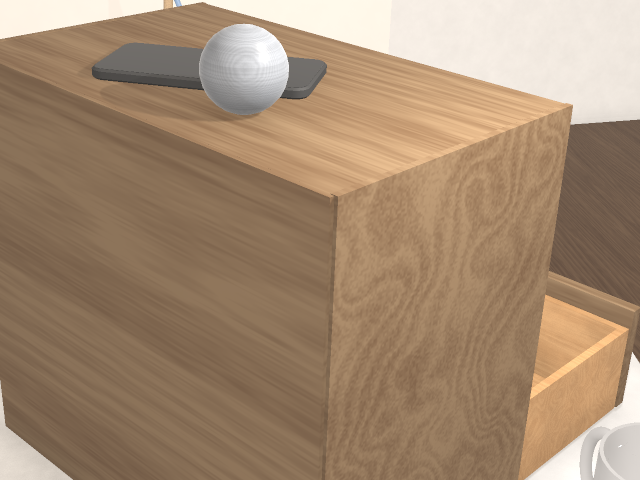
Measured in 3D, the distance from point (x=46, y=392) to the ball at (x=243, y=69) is 14.6 in.
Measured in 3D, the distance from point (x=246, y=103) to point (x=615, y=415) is 21.1 in.
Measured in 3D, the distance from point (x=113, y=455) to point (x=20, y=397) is 5.3 in.
